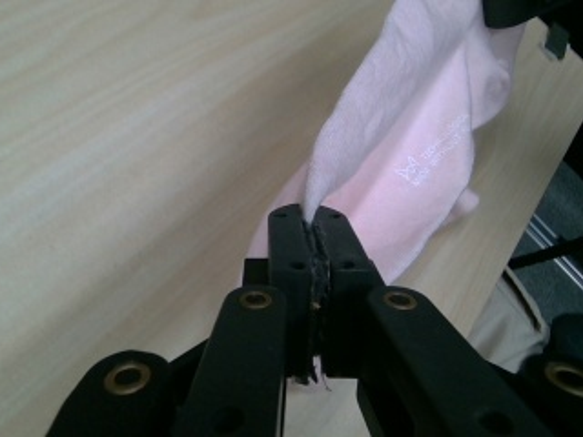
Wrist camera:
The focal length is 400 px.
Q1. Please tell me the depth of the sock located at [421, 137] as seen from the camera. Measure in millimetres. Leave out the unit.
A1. 149

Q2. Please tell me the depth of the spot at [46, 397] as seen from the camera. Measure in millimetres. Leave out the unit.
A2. 142

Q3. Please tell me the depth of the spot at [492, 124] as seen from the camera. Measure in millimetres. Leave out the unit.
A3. 302

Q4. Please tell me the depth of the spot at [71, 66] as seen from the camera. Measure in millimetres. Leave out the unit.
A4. 194

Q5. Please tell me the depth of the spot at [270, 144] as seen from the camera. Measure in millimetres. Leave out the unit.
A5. 221

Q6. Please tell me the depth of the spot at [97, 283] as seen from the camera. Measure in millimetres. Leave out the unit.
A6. 163

